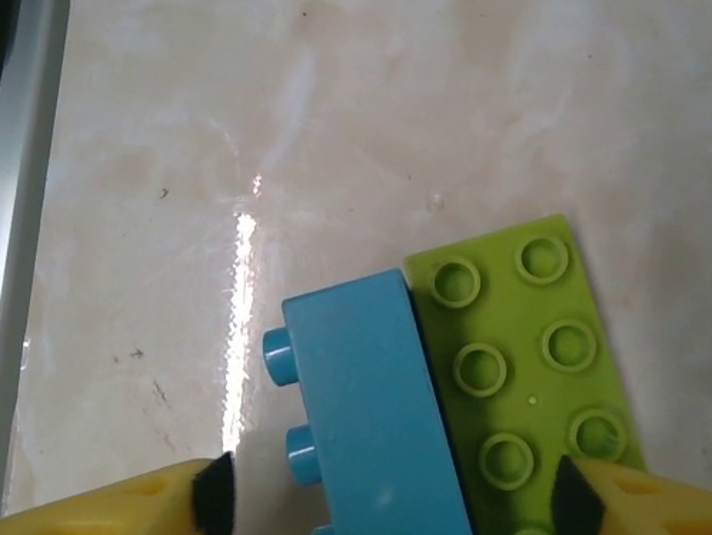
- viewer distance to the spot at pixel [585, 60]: 11.6 centimetres
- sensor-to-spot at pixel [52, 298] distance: 12.4 centimetres
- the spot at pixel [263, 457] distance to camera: 11.2 centimetres
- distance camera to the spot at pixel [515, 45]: 11.9 centimetres
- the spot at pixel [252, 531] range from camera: 11.0 centimetres
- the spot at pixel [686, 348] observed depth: 10.4 centimetres
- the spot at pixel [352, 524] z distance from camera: 8.0 centimetres
